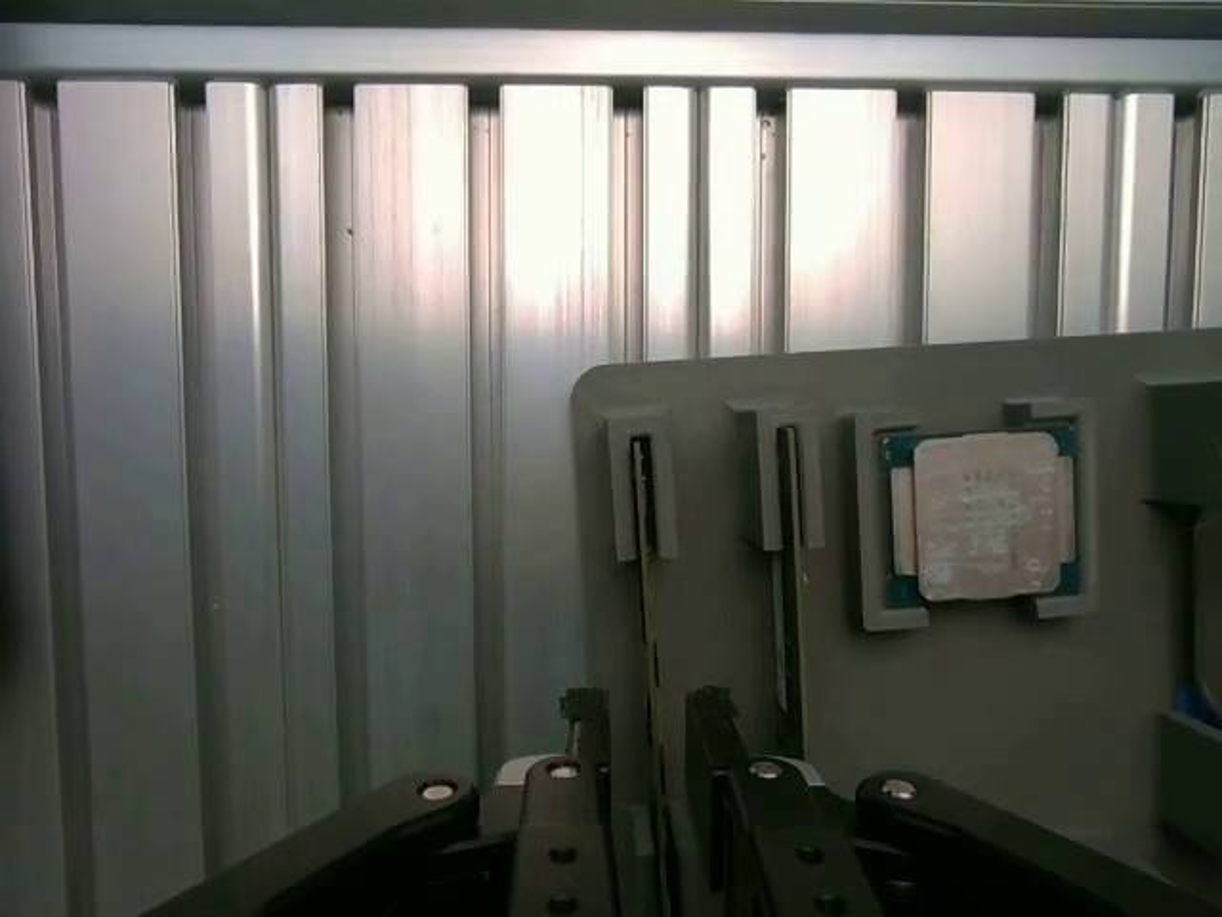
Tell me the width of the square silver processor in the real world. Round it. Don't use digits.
four centimetres

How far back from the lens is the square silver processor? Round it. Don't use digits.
nineteen centimetres

